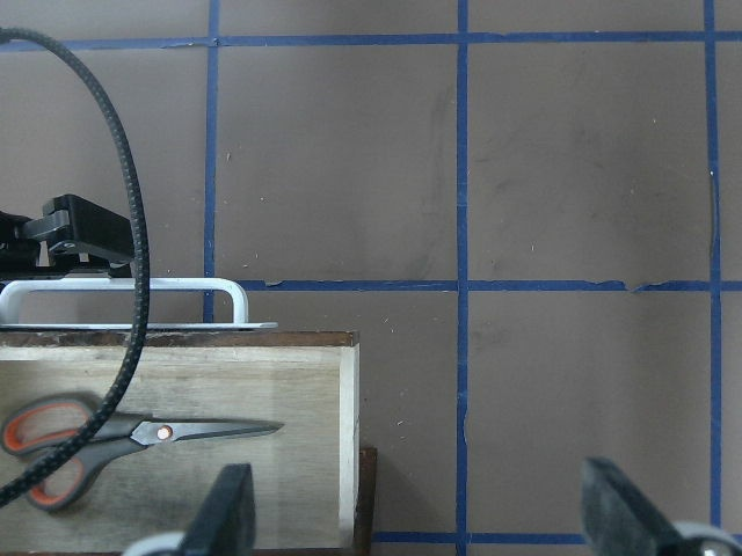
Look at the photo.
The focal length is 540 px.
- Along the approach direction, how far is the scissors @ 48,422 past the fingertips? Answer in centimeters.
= 21.5
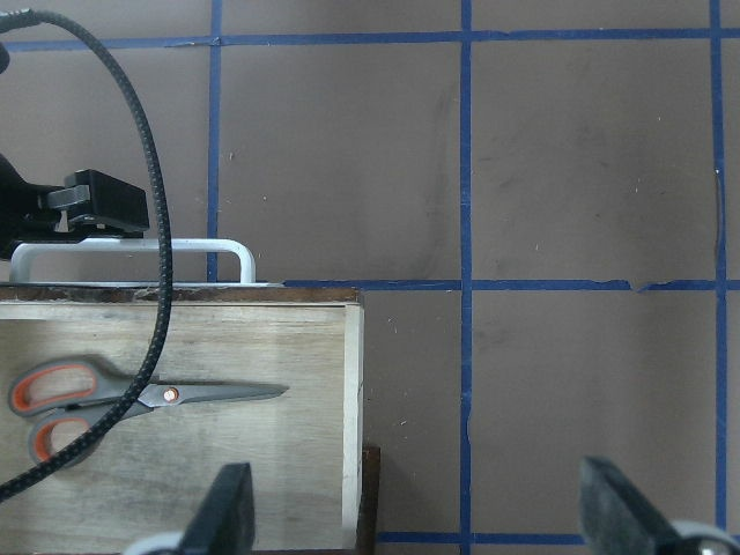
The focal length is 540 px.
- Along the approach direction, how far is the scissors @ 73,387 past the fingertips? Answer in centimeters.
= 22.4
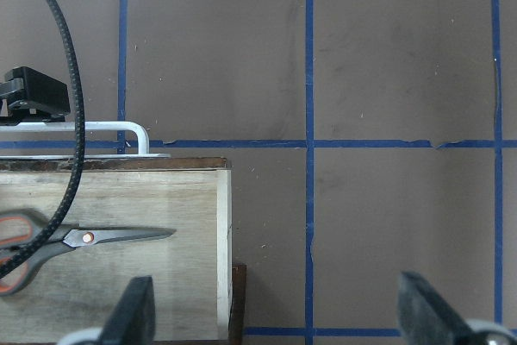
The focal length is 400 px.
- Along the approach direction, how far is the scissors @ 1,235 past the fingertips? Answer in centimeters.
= 21.7
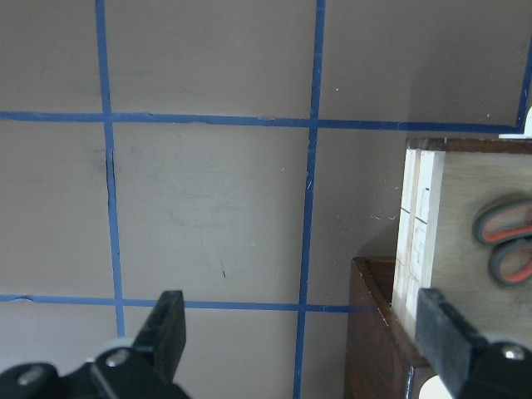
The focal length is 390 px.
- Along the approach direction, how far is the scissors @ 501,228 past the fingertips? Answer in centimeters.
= 18.7
